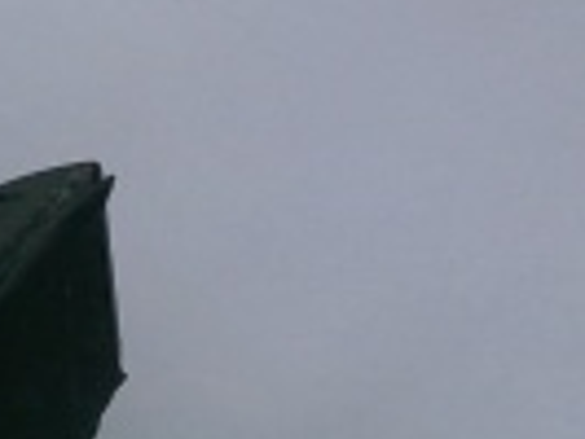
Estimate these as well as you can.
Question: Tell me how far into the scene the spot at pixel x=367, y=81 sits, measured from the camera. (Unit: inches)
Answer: It's roughly 14.2 inches from the lens.

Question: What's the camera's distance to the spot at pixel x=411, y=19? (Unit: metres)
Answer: I'd say 0.389 metres.

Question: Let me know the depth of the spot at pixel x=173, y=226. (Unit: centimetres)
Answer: Estimated at 31.0 centimetres.

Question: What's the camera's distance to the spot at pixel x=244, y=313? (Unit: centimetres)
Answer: The camera is 28.5 centimetres from the spot at pixel x=244, y=313.

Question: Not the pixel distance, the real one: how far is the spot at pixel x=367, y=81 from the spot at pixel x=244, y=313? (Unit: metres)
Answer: Somewhere around 0.119 metres.

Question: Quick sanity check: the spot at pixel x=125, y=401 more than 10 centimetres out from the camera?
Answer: Yes

